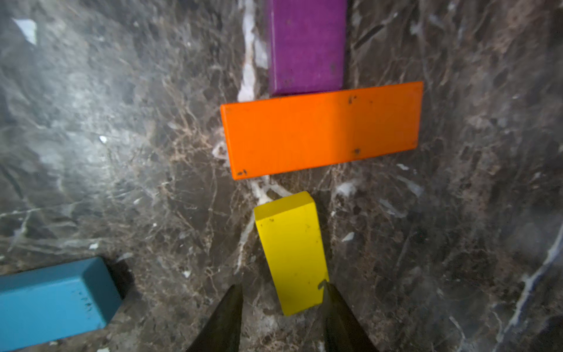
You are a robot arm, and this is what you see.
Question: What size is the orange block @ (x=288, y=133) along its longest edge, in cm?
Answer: 8.8 cm

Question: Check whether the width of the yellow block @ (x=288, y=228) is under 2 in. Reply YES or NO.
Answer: YES

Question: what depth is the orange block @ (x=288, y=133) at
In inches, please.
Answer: 3.2 in

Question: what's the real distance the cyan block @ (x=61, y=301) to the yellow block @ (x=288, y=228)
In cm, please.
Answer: 10.3 cm

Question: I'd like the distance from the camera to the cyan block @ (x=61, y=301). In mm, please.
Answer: 86 mm

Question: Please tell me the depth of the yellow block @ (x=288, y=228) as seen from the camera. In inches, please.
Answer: 3.7 in

